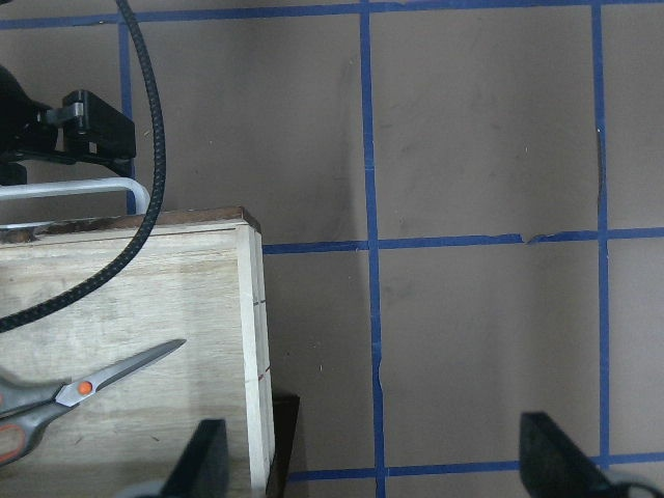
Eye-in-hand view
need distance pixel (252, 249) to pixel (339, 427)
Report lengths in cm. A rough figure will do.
25
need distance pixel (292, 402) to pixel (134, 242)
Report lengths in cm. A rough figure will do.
27
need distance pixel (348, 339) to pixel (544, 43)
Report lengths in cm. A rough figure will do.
36
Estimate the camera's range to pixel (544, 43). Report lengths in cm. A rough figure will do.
49
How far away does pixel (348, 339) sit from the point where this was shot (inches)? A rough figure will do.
20
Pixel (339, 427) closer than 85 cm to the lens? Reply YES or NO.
YES.
